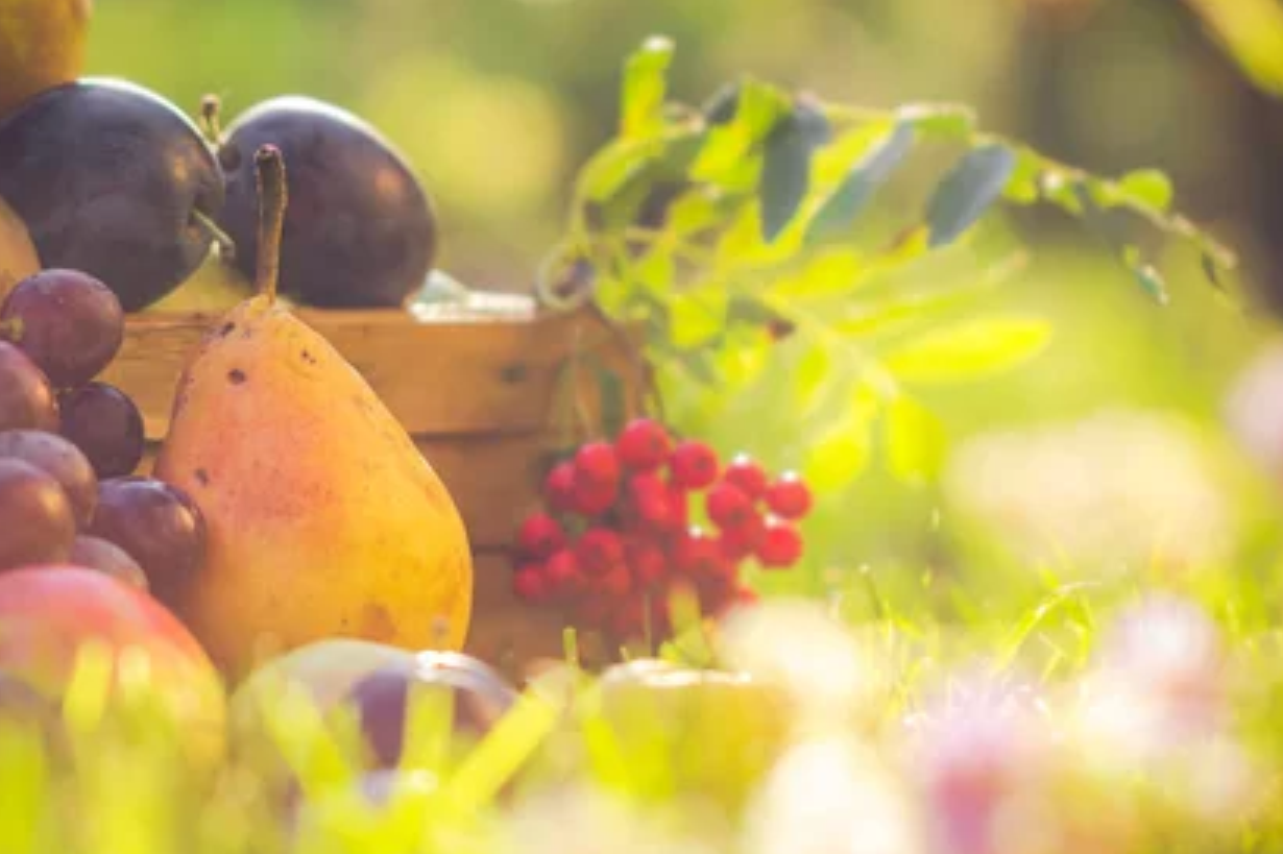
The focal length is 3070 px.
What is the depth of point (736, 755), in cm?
62.9
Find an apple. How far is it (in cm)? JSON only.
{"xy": [57, 639], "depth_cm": 63.8}
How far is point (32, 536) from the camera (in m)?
0.67
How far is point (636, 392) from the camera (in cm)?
96.7
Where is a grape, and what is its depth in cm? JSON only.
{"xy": [1, 520], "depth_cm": 66.8}
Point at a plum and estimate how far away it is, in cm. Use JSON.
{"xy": [107, 186], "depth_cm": 80.6}
